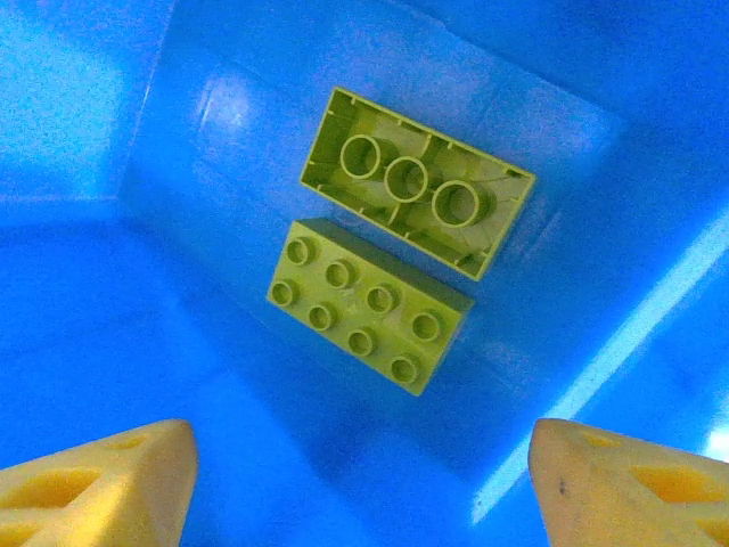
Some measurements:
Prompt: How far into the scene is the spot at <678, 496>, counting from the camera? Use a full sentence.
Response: Seen from the camera, the spot at <678, 496> lies at a depth of 7.1 cm.

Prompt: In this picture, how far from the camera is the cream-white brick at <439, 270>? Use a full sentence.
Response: I can't see the cream-white brick here.

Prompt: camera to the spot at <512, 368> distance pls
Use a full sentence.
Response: Looking through the camera, the spot at <512, 368> is about 14.4 cm away.

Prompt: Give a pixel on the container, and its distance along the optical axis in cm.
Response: <91, 285>, 16.1 cm

